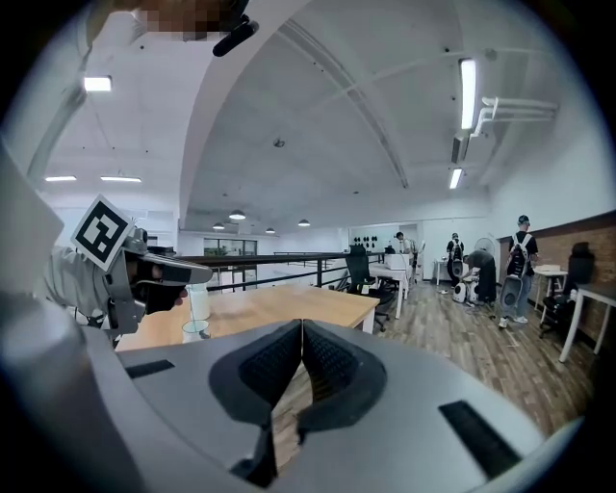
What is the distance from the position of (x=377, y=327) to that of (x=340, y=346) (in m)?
2.113

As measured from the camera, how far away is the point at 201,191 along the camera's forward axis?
4.177 meters

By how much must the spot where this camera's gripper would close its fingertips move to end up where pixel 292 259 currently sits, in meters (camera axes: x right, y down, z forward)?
(-0.127, 0.051, 1.380)

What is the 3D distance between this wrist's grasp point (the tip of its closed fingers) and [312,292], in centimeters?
96.6

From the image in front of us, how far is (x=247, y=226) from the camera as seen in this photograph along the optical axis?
6.333 m

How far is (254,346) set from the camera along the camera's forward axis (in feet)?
0.215

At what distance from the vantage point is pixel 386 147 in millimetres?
2692

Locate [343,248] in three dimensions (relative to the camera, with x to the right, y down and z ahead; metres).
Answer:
(1.683, -0.022, 6.296)

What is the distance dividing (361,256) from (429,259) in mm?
3666

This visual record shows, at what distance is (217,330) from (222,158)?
4.102 metres

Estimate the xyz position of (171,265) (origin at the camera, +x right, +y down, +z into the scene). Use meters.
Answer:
(-0.159, 0.019, 0.137)

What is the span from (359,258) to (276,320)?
1860 millimetres

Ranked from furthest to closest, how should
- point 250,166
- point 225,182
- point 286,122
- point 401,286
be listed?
point 225,182 > point 250,166 > point 286,122 > point 401,286

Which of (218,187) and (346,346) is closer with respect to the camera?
(346,346)

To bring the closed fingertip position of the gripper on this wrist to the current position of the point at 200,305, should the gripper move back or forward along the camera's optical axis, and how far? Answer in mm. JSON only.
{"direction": "forward", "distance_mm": 401}

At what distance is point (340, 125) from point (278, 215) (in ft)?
15.711

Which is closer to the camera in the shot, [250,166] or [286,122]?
[286,122]

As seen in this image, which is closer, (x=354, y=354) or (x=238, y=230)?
(x=354, y=354)

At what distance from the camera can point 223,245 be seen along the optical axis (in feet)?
19.958

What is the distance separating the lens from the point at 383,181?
4.499 m

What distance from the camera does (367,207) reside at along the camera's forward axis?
17.215 ft

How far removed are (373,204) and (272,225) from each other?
14.741 feet

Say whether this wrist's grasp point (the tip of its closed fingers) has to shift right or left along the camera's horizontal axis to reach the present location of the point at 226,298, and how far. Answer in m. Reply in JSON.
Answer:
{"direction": "left", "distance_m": 0.478}

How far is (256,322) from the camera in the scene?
0.557 metres

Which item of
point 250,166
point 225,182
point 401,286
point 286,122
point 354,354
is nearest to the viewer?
point 354,354

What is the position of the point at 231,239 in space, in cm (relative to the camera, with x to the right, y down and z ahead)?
(-339.0, -46.8, 625.5)

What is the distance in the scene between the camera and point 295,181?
4573 millimetres
